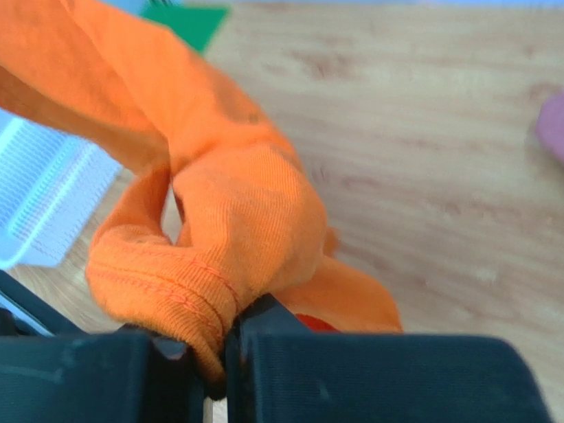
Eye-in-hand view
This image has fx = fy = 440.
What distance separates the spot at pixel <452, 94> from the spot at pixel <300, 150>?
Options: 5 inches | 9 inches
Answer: 9 inches
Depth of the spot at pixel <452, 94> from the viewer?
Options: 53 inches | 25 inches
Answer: 25 inches
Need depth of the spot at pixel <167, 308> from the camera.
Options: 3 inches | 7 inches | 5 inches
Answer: 3 inches
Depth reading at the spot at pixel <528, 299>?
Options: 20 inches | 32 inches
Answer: 20 inches
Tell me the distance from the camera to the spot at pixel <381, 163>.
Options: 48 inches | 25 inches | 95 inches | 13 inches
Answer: 25 inches
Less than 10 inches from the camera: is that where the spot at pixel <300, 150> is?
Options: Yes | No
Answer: No
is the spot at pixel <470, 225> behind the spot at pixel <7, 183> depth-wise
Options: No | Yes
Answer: No
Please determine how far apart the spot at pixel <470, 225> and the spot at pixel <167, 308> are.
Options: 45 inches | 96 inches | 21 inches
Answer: 21 inches
